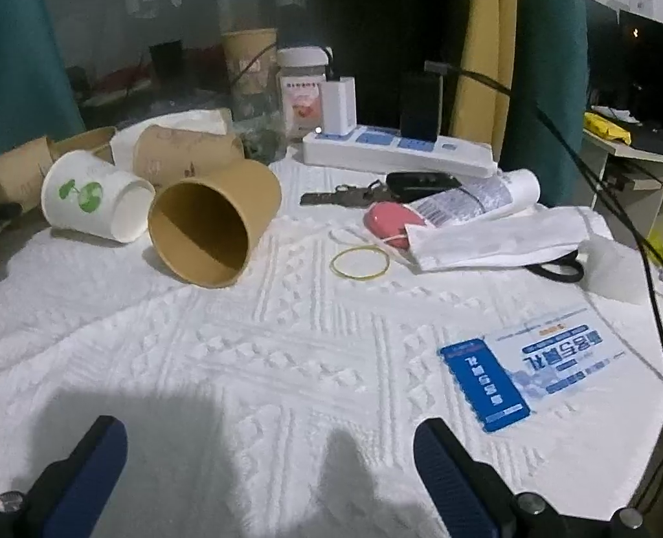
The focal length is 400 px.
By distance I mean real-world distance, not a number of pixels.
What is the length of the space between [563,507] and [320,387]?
0.428 ft

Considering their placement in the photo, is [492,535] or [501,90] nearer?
[492,535]

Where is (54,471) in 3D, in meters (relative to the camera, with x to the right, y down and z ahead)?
(-0.062, 0.046, 0.065)

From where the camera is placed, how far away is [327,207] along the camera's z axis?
32.7 centimetres

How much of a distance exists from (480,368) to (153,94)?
2.785ft

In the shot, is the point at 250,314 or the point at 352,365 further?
the point at 250,314

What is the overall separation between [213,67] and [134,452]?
0.946 m

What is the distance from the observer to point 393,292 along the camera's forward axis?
23.9 cm

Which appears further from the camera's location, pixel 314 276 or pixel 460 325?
pixel 314 276

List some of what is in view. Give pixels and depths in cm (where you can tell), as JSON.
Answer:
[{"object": "white quilted cloth", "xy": [262, 369], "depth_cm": 19.1}, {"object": "jar", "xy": [304, 88], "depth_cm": 42.6}, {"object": "white bag", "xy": [502, 240], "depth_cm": 26.3}, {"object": "power strip", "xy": [398, 152], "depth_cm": 36.3}, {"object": "rubber band", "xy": [359, 264]}, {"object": "blue leaflet", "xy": [528, 376], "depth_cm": 18.6}]

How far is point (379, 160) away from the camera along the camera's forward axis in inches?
14.67

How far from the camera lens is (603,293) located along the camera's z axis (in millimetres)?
236

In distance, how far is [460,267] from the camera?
0.259 m

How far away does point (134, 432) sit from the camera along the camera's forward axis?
0.157 meters

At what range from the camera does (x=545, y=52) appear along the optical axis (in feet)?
2.100

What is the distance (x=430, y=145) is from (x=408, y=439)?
0.986 feet

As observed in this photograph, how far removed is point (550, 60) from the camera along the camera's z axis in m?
0.641

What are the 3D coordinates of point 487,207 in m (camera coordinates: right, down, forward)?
(0.122, -0.049, 0.291)
